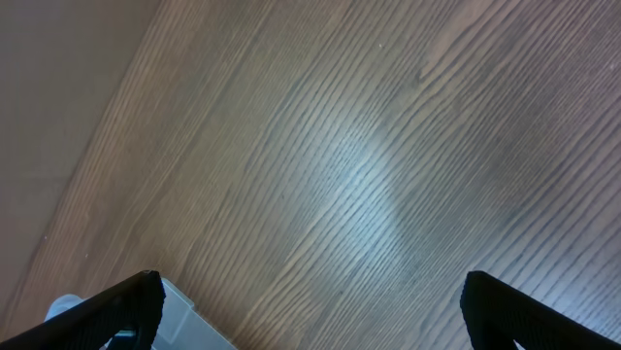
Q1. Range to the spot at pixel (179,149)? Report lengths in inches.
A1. 18

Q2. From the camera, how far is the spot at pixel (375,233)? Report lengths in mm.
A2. 360

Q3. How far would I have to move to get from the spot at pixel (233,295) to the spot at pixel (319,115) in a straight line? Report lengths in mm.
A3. 262

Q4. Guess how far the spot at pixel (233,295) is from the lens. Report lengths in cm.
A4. 42

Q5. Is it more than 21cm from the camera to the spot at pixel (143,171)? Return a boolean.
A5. true

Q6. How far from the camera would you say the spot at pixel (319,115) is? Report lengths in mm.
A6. 380

